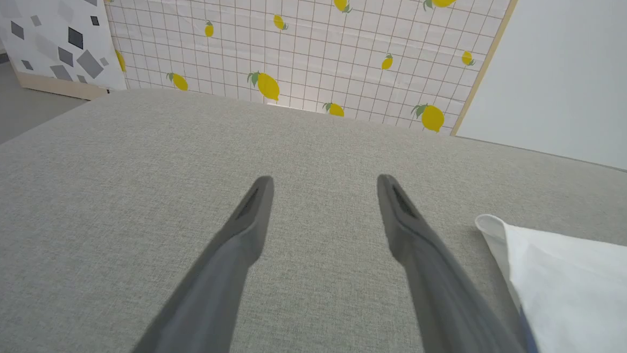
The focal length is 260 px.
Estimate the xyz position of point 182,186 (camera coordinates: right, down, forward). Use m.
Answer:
(-0.130, 0.009, 0.262)

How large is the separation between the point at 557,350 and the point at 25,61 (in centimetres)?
174.4

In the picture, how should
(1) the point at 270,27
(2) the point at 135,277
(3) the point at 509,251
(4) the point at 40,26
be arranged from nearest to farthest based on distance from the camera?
(2) the point at 135,277
(3) the point at 509,251
(1) the point at 270,27
(4) the point at 40,26

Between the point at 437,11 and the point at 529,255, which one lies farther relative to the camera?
the point at 437,11

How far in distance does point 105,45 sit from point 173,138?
37.95 inches

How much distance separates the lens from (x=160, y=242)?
211 millimetres

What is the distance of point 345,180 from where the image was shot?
298 millimetres

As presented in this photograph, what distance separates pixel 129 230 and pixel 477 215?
329 millimetres

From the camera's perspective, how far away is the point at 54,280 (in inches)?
7.01

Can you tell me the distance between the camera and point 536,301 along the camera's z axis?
0.205m

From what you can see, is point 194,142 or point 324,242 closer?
point 324,242

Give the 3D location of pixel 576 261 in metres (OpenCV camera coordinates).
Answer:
(0.242, 0.079, 0.235)

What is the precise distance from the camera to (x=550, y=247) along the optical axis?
24.5 centimetres

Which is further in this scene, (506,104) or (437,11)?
(506,104)

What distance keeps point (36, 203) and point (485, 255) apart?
1.328 feet

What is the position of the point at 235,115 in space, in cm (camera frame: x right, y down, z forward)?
(-11.8, -9.3, 39.9)

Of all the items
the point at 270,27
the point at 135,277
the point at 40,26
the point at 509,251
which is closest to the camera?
the point at 135,277

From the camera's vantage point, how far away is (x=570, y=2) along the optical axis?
78.5 cm

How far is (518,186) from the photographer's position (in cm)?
33.2

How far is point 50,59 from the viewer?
1.013 m

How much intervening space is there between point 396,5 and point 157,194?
817 mm

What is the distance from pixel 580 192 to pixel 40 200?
2.030 ft

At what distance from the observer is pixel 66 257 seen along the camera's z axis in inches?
7.57
